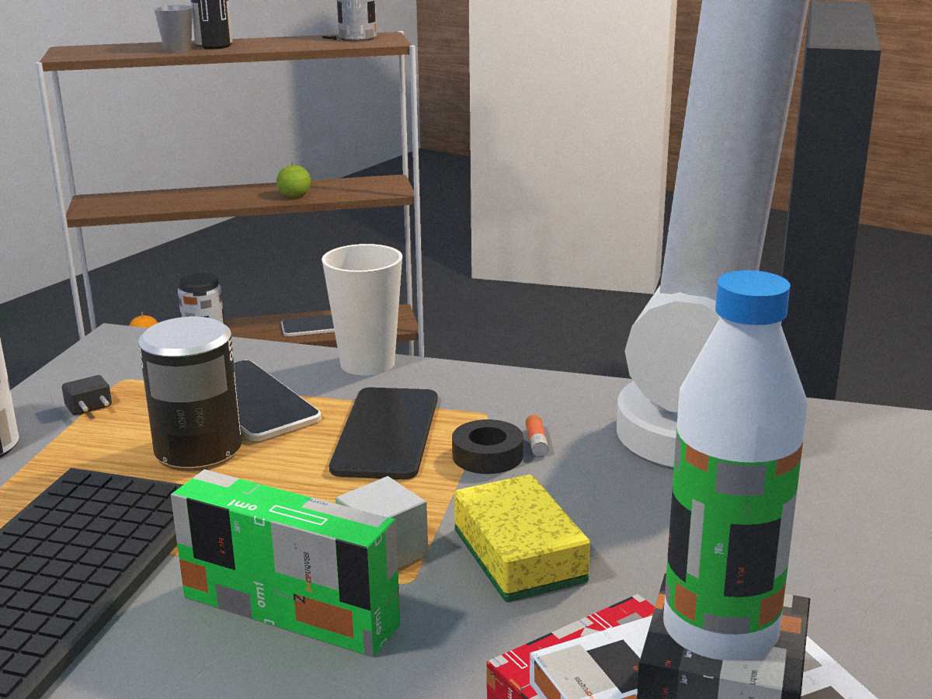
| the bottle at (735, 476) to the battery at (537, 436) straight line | 49 centimetres. |
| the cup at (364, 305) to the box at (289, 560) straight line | 39 centimetres. |
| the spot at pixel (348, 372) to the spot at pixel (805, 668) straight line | 63 centimetres. |
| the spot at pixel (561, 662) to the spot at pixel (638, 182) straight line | 282 centimetres. |
